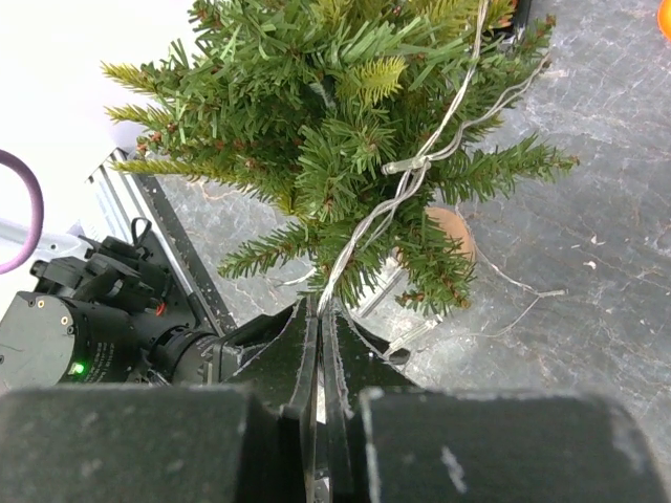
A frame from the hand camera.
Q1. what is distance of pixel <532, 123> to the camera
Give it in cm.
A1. The estimated depth of pixel <532, 123> from the camera is 50.2 cm.

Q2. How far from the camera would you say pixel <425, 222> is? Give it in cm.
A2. The camera's distance to pixel <425, 222> comes out to 24.9 cm.

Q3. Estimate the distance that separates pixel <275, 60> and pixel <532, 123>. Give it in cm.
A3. The vector from pixel <275, 60> to pixel <532, 123> has a length of 40.2 cm.

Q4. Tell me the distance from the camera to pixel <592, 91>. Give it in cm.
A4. The camera is separated from pixel <592, 91> by 48.4 cm.

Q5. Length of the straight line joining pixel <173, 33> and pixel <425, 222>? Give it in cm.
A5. Taking depth into account, pixel <173, 33> and pixel <425, 222> are 66.7 cm apart.

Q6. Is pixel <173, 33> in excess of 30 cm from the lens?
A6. yes

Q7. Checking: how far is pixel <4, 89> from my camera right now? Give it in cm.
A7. From where the picture was taken, pixel <4, 89> is about 64.8 cm away.

